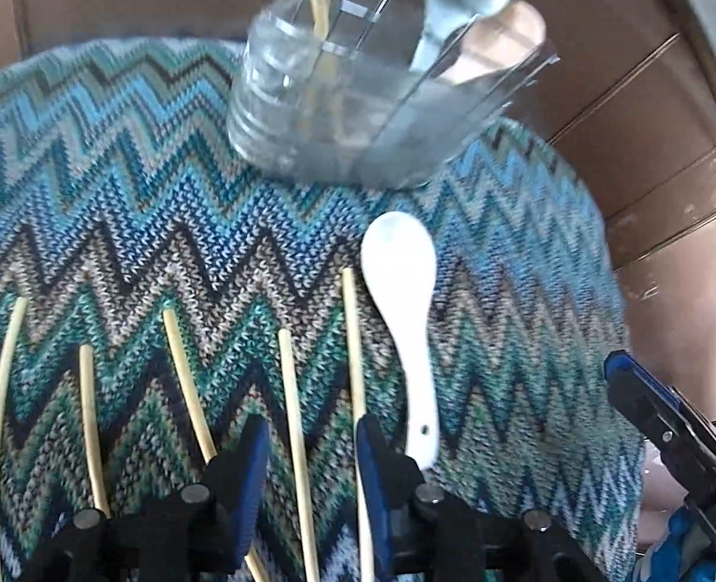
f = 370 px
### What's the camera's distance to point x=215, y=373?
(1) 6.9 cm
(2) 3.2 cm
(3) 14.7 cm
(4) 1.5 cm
3

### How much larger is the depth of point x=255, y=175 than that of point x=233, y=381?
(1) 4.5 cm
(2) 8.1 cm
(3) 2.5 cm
1

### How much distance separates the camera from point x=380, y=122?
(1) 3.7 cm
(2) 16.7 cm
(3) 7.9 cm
2

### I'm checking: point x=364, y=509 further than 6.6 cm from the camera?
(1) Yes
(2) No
1

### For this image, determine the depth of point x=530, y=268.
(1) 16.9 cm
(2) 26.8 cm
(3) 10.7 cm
2

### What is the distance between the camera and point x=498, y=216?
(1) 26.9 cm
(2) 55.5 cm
1

